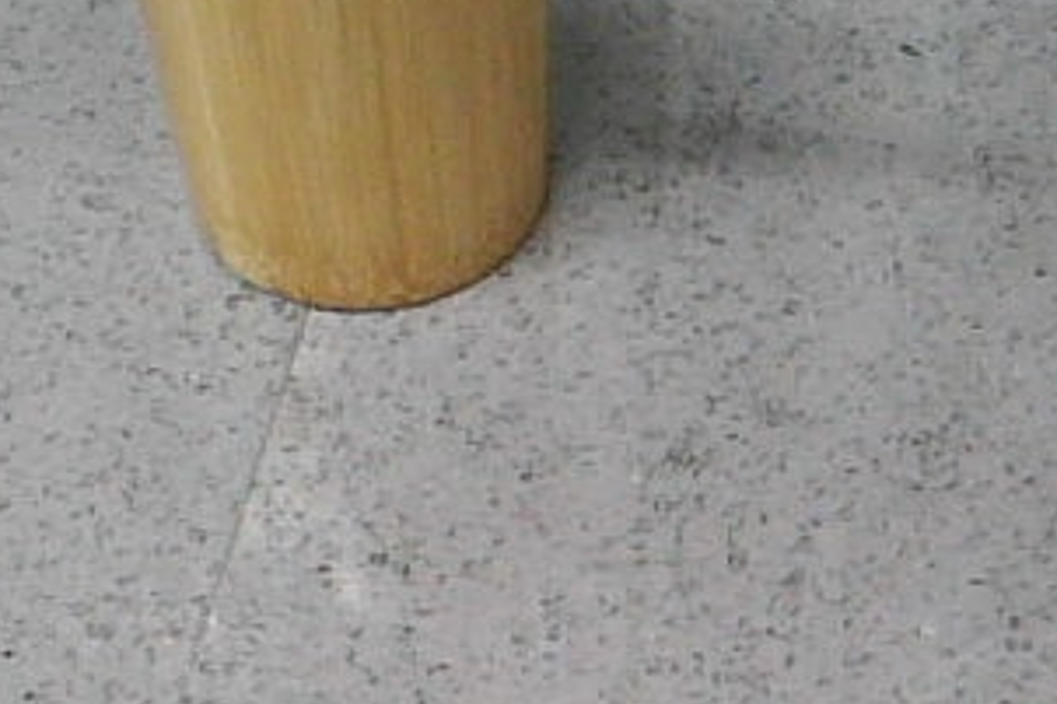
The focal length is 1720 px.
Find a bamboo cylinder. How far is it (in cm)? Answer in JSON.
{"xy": [351, 15], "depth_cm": 30.6}
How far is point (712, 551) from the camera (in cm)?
33.3
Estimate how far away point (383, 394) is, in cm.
35.6
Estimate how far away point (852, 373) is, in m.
0.357
